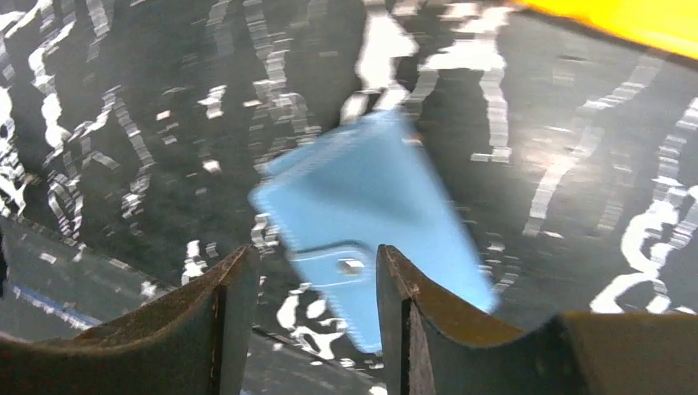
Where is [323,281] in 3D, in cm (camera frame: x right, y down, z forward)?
(-1.3, 4.1, 21.1)

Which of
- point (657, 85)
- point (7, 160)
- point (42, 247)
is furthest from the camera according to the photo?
point (42, 247)

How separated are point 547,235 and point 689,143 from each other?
6.3 centimetres

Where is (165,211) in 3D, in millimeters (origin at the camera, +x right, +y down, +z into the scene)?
(-105, 8, 244)

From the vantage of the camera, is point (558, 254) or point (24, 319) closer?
point (558, 254)

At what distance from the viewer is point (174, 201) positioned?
0.24 metres

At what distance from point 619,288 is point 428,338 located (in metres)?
0.17

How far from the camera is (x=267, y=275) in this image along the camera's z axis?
0.25m

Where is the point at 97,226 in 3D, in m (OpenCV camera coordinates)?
(-0.156, 0.018, 0.262)

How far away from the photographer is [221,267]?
11.7cm

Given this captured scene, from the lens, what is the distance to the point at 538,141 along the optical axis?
0.18 m

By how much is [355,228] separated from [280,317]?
98mm

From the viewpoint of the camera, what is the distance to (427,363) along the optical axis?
7.0 centimetres

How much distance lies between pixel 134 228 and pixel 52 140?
0.07 m

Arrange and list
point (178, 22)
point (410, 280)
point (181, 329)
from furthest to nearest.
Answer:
point (178, 22), point (410, 280), point (181, 329)

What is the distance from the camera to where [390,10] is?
0.17 meters

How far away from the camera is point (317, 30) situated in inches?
7.15

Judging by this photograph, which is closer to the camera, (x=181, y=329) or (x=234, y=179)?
(x=181, y=329)

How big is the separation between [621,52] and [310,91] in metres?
0.12

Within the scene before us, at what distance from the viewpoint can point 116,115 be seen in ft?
0.73

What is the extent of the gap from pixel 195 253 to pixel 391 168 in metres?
0.14

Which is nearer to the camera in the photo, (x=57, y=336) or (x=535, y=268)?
(x=535, y=268)

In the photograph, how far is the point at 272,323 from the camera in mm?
263
